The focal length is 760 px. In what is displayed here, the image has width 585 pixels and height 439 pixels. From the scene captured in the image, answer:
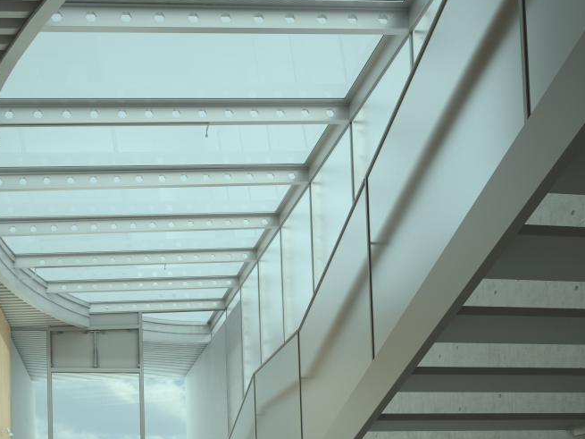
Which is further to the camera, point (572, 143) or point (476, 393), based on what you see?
point (476, 393)

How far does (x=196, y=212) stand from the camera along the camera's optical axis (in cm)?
1250

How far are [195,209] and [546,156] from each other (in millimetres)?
9984

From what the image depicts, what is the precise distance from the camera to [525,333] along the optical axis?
3.71m

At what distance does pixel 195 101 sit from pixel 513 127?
6.73 meters

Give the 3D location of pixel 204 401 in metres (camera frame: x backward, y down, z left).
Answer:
(-16.60, 3.83, 1.93)

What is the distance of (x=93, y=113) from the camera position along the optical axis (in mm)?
9281

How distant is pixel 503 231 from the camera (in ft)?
9.37

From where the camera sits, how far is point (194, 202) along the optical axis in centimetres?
1212

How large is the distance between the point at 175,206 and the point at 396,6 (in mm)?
5043

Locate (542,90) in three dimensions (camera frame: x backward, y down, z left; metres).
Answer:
(-2.79, -0.37, -0.79)

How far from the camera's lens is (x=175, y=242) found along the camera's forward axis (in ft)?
44.9

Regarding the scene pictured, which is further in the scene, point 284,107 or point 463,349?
point 284,107

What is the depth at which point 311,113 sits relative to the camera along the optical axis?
383 inches

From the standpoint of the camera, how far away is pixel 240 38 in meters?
8.39

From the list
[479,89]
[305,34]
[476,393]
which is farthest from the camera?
[305,34]

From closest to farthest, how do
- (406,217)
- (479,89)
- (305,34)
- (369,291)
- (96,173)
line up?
1. (479,89)
2. (406,217)
3. (369,291)
4. (305,34)
5. (96,173)

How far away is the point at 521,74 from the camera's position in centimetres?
293

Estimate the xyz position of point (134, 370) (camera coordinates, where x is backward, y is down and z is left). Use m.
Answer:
(-16.44, 3.11, 3.44)

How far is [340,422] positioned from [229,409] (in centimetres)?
1258

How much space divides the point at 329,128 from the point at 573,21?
7.75 metres

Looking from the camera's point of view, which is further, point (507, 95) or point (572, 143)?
point (507, 95)

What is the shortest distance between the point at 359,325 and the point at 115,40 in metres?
4.90
